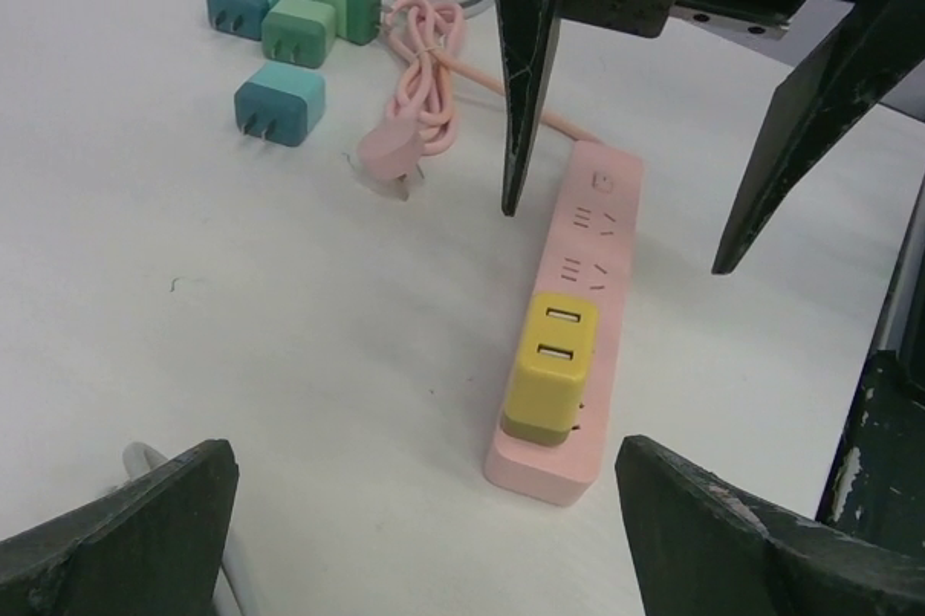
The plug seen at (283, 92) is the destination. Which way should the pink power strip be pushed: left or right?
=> Left.
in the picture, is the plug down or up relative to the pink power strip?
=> Up.
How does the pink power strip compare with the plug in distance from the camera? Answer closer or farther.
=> Closer.
